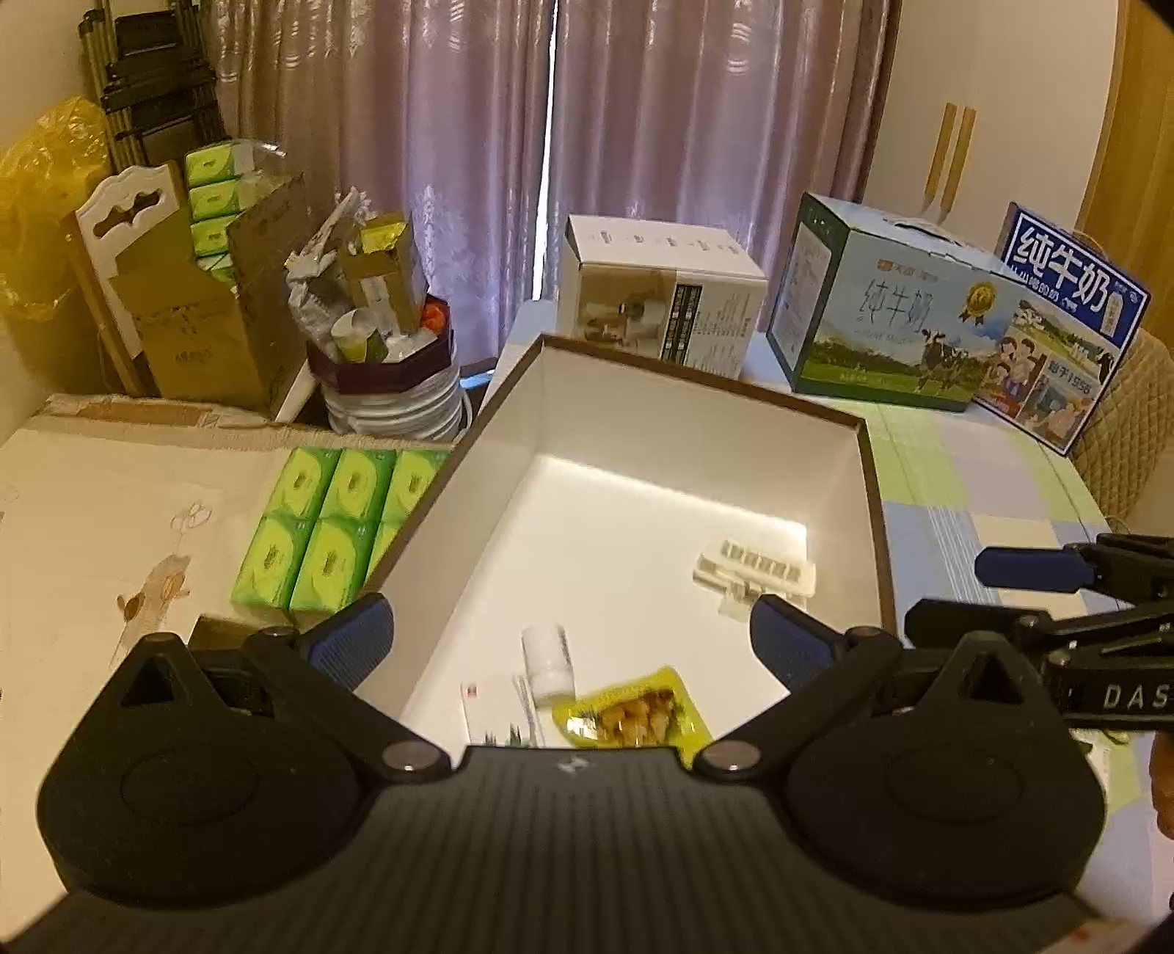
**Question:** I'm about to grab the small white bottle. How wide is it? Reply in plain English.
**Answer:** It measures about 2.5 cm.

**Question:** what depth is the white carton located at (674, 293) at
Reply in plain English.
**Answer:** 47.4 cm, roughly.

